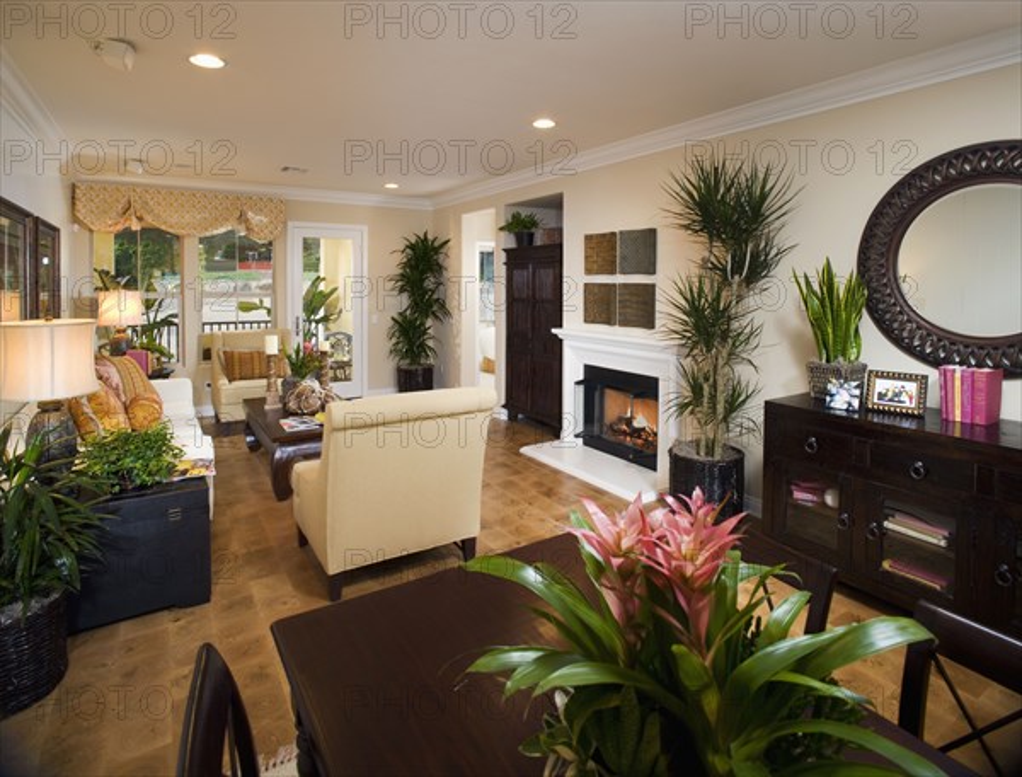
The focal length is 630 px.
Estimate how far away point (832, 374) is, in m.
3.217
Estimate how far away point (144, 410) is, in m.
3.871
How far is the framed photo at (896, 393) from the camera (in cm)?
296.1
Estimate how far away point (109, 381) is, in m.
4.109
